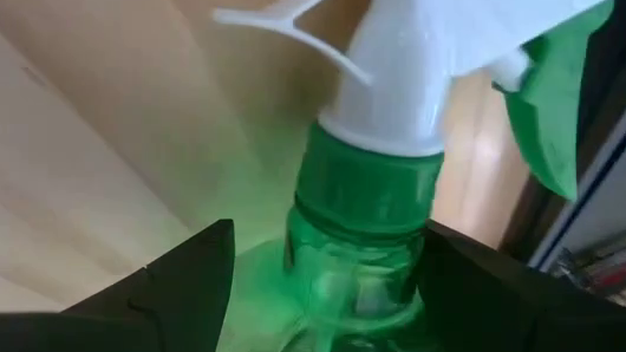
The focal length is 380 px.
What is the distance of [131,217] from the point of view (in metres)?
0.104

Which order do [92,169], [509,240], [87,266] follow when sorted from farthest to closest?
[509,240] > [87,266] > [92,169]

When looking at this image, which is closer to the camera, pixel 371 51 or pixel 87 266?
pixel 371 51

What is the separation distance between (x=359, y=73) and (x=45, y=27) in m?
0.055

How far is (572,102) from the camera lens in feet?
0.304

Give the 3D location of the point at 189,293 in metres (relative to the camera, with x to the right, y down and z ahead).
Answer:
(-0.023, 0.021, 0.068)

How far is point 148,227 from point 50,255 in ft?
0.092

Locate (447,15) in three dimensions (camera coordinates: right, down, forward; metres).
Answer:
(0.023, -0.027, 0.066)

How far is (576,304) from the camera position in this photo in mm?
64

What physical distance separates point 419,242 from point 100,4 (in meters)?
0.081

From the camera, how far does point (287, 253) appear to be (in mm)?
95

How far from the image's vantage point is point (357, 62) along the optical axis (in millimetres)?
70

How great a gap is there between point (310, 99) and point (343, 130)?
2.4 cm

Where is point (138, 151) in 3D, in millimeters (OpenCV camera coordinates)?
(-42, -6, 88)

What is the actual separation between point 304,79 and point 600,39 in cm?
8.9

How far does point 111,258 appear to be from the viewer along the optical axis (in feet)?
0.375

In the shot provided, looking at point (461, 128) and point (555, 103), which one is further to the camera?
point (461, 128)

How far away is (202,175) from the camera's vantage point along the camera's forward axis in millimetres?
102

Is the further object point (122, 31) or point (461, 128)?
point (461, 128)

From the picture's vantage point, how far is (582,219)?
0.185 metres

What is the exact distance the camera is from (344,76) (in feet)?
0.237

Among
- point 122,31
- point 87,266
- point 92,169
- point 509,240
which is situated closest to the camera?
point 122,31
